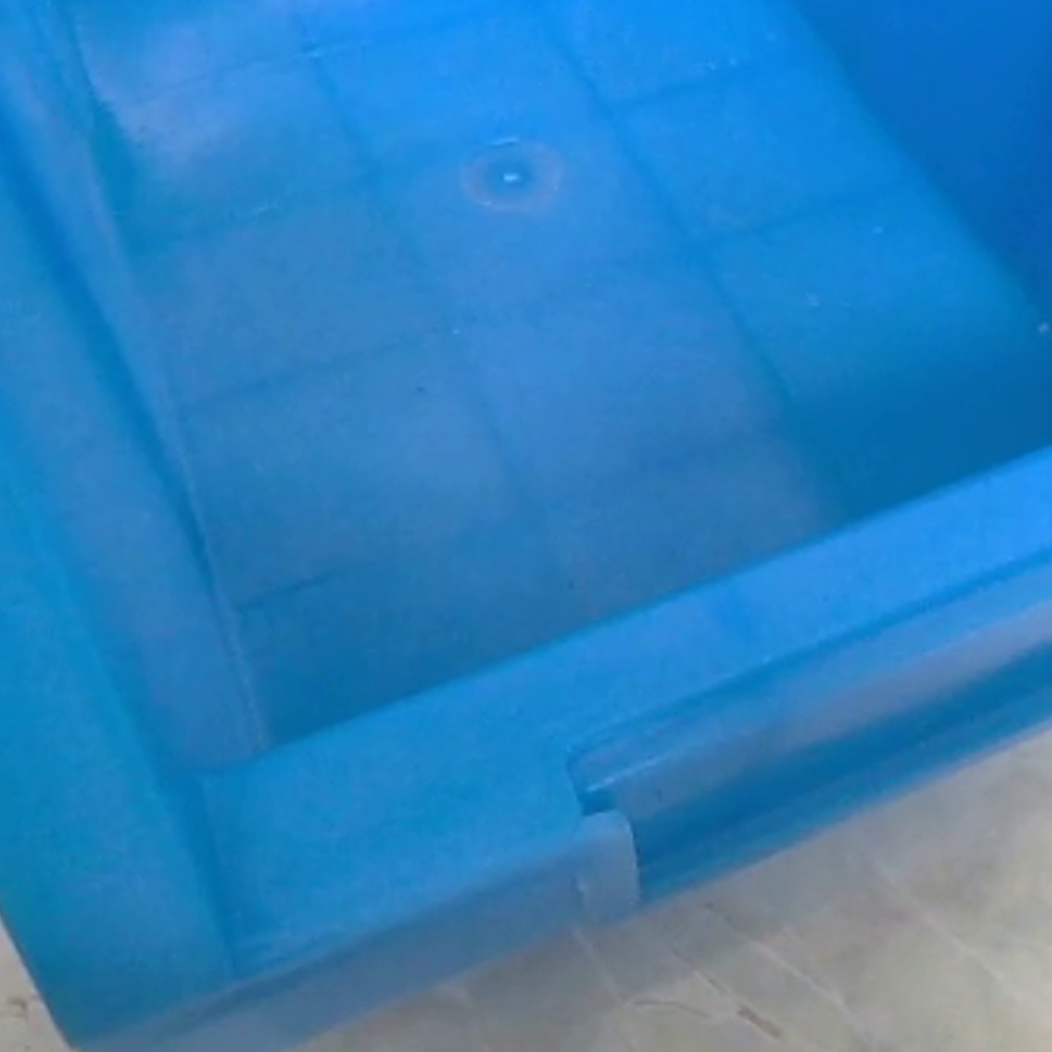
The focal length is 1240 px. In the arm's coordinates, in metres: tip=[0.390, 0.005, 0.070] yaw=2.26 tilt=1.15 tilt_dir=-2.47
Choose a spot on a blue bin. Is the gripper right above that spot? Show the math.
Blue bin: at (524, 237)
Going straight down, the gripper lands at: (546, 821)
Error right in the image ≈ 0.000 m
Error up in the image ≈ 0.108 m
Image right, in the arm's axes = (cos(yaw), sin(yaw)) = (cos(2.26), sin(2.26)) = (-0.636, 0.772)
Image up, in the arm's axes = (-sin(yaw), cos(yaw)) = (-0.772, -0.636)
Move = error right × image right + error up × image up = 0.000 × (-0.636, 0.772) + 0.108 × (-0.772, -0.636) = (-0.083, -0.069) m
New position = tip + move = (0.390, 0.005) + (-0.083, -0.069) = (0.307, -0.064) m
Distance to move = √((-0.083)² + (-0.069)²) = 0.108 m
Lined up (within 0.02 m)? 0.108 ≥ 0.02, so no
